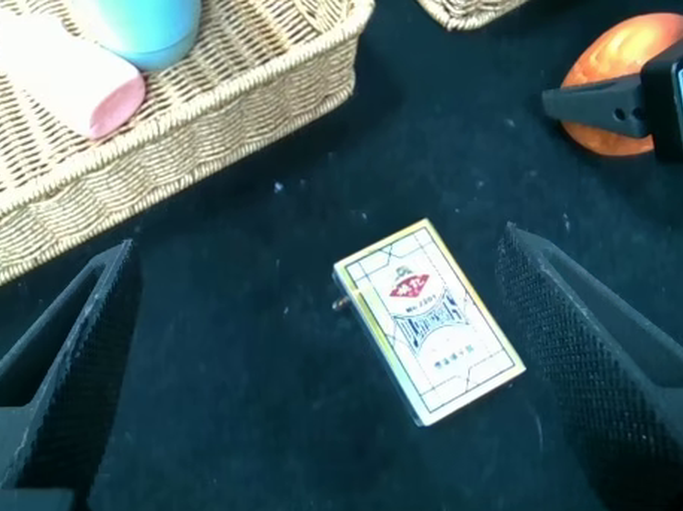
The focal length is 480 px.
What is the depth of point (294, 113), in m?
0.301
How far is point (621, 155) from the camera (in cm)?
30.5
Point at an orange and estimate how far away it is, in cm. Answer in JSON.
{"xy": [627, 48], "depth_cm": 25.7}
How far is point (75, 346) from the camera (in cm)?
8.3
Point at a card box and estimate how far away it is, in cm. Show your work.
Position in the image: (428, 319)
Endpoints: (381, 238), (473, 400)
Span in the image = sqrt((473 - 381)**2 + (400 - 238)**2) = 186 px
Real span ~ 9.7 cm
Depth = focal length * real span / span in the image = 480 * 9.7 / 186 = 25.0 cm
